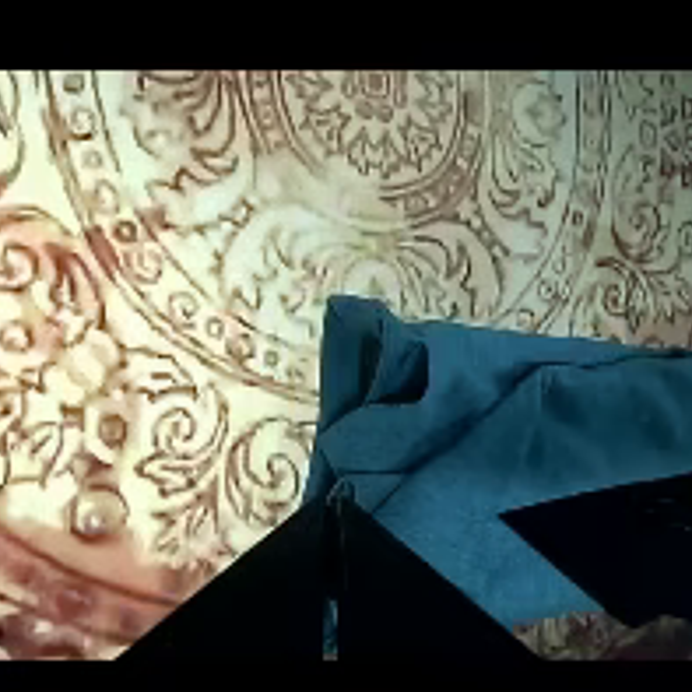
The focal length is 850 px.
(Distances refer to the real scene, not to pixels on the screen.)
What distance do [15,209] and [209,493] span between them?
0.612 feet

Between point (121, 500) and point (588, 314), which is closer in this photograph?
point (121, 500)

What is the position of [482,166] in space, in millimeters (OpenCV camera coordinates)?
(94, -123, 590)

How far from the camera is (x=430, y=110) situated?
0.57 metres

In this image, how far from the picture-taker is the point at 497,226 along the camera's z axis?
0.59 m

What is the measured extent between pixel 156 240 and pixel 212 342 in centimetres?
6.5

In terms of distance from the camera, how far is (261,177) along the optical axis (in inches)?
19.92

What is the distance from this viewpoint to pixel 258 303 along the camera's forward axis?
503 mm

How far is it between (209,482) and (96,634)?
10.1cm

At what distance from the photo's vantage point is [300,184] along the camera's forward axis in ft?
1.70

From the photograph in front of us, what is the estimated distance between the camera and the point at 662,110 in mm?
676

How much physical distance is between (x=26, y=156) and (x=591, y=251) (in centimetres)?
40.3

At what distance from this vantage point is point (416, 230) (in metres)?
0.56

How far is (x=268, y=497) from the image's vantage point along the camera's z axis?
0.50 meters

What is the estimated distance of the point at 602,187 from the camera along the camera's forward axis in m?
0.64

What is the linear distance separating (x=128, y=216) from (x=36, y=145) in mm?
59

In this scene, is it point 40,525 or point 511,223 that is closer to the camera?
point 40,525

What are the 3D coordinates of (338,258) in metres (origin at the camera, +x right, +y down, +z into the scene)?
(-0.004, -0.055, 0.532)

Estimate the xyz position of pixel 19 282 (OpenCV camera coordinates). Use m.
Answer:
(-0.170, -0.033, 0.435)

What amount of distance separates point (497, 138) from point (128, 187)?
0.875 feet
